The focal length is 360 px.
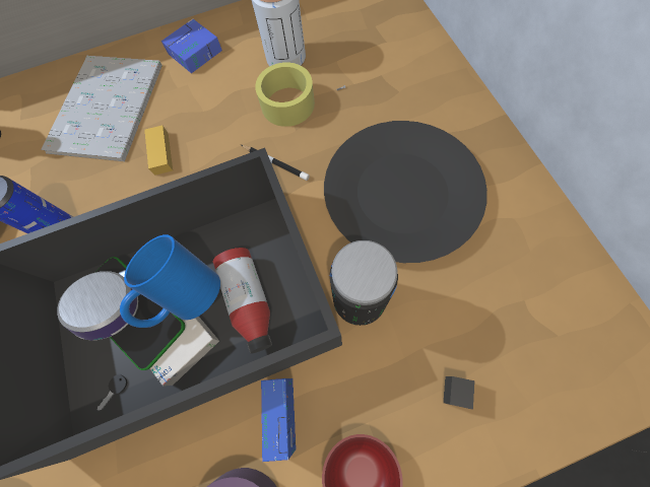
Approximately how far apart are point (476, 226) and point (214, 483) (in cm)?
46.8

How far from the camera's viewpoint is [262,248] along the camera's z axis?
1.819 ft

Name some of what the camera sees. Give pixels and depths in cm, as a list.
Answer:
- mug (172,284): 42.4 cm
- pencil (281,164): 59.7 cm
- block (158,150): 60.6 cm
- can (94,305): 44.9 cm

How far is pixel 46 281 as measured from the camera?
1.762 ft

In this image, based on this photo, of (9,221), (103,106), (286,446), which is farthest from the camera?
(103,106)

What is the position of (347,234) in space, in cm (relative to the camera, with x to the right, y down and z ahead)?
(3.4, -1.3, 53.5)

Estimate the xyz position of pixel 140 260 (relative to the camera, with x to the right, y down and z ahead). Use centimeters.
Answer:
(-23.3, 2.1, 46.1)

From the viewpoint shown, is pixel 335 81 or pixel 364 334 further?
pixel 335 81

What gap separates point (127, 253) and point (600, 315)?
2.255 feet

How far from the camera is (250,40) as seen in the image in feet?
2.339

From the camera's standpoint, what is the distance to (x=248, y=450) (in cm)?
46.1

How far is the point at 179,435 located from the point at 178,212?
0.297m

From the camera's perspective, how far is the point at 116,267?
0.516m

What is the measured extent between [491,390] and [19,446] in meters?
0.554

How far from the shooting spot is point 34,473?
0.465m

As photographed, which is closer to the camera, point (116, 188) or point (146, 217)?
point (146, 217)

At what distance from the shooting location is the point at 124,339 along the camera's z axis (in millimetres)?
480

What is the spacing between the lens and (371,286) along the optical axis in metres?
0.377
